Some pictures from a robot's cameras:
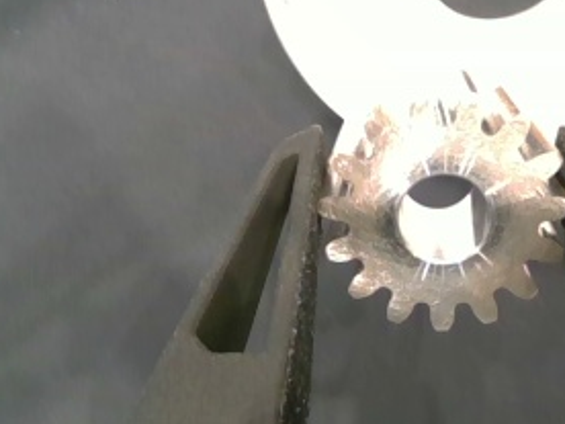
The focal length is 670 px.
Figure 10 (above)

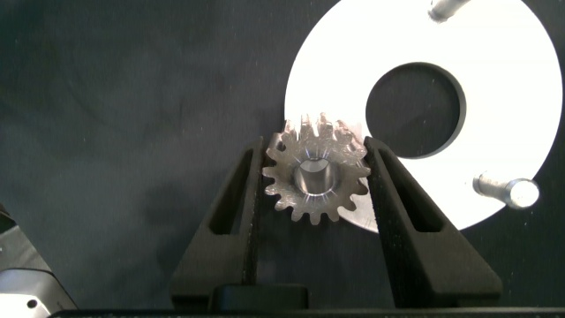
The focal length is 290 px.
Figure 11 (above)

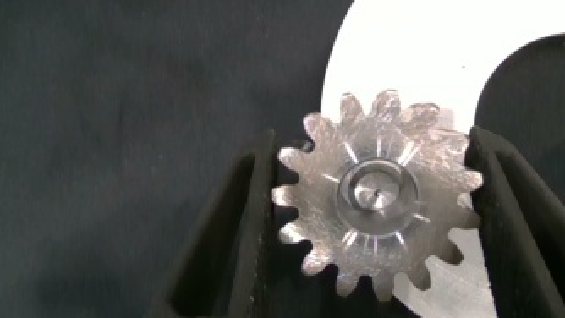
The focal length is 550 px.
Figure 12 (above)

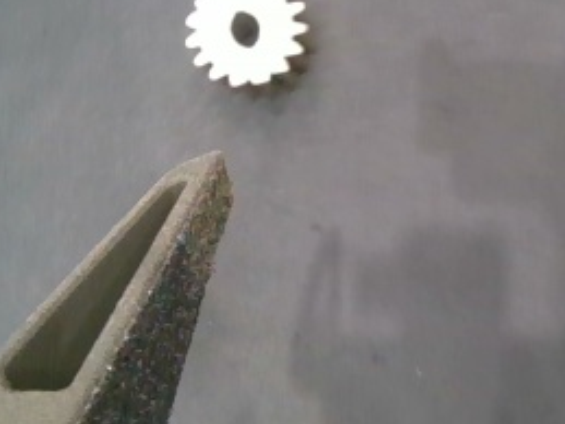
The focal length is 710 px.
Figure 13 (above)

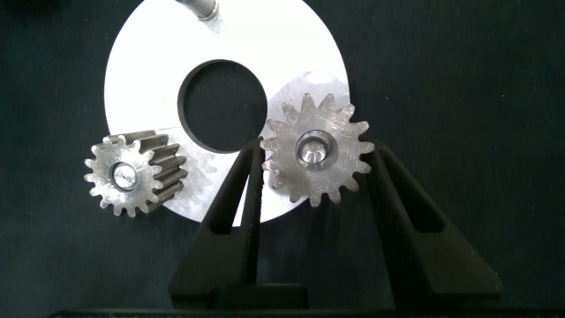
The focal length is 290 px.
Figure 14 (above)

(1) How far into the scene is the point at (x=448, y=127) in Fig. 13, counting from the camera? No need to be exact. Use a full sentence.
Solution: Looking through the camera, the point at (x=448, y=127) in Fig. 13 is about 28 centimetres away.
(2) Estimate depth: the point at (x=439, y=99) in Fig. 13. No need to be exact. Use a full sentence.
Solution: The camera sees the point at (x=439, y=99) in Fig. 13 at a depth of 28 centimetres.
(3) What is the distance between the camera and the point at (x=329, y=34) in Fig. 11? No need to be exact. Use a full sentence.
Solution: The z-distance from the camera to the point at (x=329, y=34) in Fig. 11 is 14 centimetres.
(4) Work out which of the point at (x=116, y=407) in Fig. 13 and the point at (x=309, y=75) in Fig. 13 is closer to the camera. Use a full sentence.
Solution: Weighing the point at (x=116, y=407) in Fig. 13 against the point at (x=309, y=75) in Fig. 13 for camera distance, the nearer is the point at (x=116, y=407) in Fig. 13.
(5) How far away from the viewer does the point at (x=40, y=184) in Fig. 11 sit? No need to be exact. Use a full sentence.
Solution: The camera is separated from the point at (x=40, y=184) in Fig. 11 by 19 centimetres.
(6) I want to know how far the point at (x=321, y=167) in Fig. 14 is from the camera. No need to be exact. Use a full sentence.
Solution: From where the picture was taken, the point at (x=321, y=167) in Fig. 14 is about 10 centimetres away.
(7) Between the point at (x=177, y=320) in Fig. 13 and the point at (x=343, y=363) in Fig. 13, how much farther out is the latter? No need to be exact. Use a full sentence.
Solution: The front-to-back separation from the point at (x=177, y=320) in Fig. 13 back to the point at (x=343, y=363) in Fig. 13 is 18 centimetres.
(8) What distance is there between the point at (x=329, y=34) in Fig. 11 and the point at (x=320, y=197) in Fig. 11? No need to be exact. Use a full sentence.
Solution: The point at (x=329, y=34) in Fig. 11 and the point at (x=320, y=197) in Fig. 11 sit about 9 centimetres from each other.
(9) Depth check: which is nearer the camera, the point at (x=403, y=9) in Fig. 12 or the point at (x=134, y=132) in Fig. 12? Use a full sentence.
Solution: Out of the point at (x=403, y=9) in Fig. 12 and the point at (x=134, y=132) in Fig. 12, closest to the camera is the point at (x=403, y=9) in Fig. 12.
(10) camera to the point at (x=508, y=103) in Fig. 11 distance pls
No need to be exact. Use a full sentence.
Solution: The distance from the camera to the point at (x=508, y=103) in Fig. 11 comes out to 14 centimetres.
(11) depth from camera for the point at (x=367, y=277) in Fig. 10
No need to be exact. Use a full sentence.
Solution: Relative to the camera, the point at (x=367, y=277) in Fig. 10 sits at a depth of 11 centimetres.
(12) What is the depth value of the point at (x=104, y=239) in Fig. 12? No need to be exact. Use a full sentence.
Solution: The point at (x=104, y=239) in Fig. 12 sits 18 centimetres from the camera.
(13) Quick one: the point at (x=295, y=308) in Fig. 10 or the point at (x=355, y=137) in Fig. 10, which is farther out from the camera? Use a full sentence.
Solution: Comparing how far the point at (x=355, y=137) in Fig. 10 and the point at (x=295, y=308) in Fig. 10 are from the camera, the farther is the point at (x=355, y=137) in Fig. 10.
